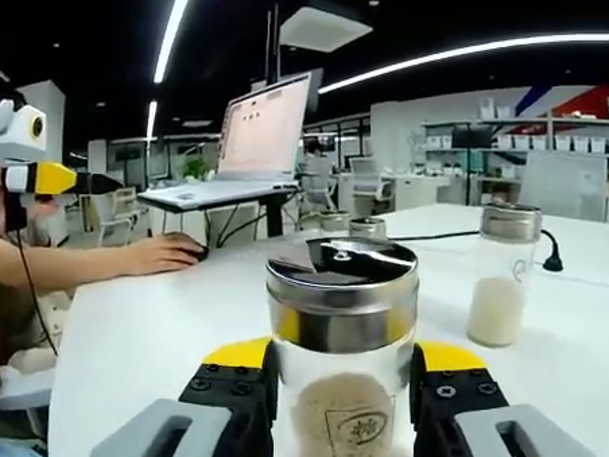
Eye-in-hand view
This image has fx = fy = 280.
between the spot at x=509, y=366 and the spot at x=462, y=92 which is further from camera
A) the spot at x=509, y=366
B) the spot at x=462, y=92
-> B
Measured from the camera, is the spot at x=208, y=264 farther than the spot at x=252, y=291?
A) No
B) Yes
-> B
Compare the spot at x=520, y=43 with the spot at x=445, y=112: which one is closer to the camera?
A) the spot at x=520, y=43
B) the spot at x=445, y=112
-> A
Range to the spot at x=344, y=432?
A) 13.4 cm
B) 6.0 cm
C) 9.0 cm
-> C
